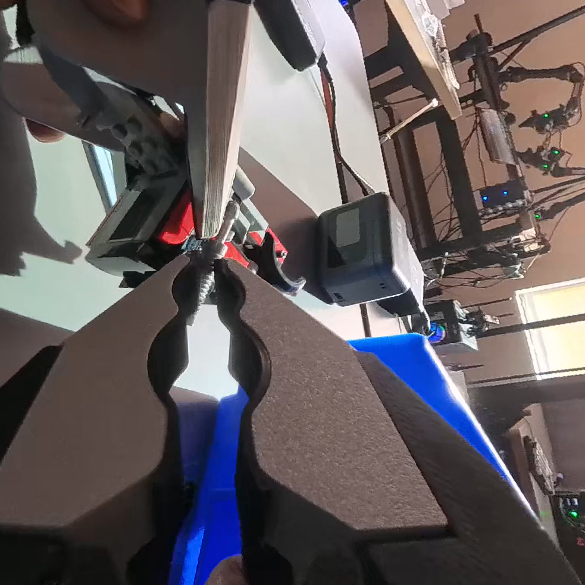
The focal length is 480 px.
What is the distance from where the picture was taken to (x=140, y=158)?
0.525 ft

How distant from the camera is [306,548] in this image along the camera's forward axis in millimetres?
70

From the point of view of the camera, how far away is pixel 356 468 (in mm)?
75

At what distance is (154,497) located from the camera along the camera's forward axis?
0.067 metres

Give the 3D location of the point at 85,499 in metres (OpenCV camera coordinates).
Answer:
(-0.029, 0.029, 0.062)

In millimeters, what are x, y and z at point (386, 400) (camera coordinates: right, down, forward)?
(15, 20, 89)

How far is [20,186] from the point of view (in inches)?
6.46

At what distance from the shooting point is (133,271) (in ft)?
0.504

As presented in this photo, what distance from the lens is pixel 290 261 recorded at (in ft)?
1.152

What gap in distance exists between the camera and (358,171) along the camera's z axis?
1.826 ft

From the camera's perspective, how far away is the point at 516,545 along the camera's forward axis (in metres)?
0.069
